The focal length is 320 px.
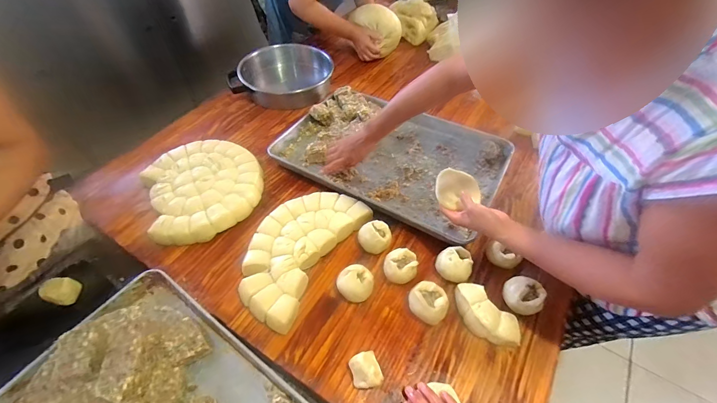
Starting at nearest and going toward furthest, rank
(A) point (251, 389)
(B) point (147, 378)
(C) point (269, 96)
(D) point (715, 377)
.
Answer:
(B) point (147, 378) → (A) point (251, 389) → (C) point (269, 96) → (D) point (715, 377)

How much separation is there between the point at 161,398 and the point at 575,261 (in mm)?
724

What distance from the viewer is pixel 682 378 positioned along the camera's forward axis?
4.429 ft

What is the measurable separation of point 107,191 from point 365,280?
0.696 meters

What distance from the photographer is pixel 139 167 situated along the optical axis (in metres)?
0.882

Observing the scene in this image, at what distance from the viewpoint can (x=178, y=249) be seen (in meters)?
0.770

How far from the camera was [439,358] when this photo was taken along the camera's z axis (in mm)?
620

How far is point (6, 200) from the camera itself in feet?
1.909

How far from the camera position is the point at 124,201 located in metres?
0.816

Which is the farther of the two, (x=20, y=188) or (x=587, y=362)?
(x=587, y=362)

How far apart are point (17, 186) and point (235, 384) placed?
1.788 feet

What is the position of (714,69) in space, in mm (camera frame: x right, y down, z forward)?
(343, -127, 312)

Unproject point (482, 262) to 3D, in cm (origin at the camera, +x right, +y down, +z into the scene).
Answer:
(29.1, 14.2, 75.7)

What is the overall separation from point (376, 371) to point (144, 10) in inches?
81.75

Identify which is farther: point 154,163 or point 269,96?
point 269,96

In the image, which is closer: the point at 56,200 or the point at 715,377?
the point at 56,200

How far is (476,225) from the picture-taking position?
1.998 ft

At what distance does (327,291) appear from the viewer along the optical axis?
2.290 feet

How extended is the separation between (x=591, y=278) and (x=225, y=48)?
9.017 feet

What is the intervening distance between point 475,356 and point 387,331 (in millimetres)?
173

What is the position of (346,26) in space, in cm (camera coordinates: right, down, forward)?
(-4.5, -67.2, 124.4)

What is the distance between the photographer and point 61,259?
780mm

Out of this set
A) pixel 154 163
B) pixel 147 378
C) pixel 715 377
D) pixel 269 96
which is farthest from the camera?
pixel 715 377
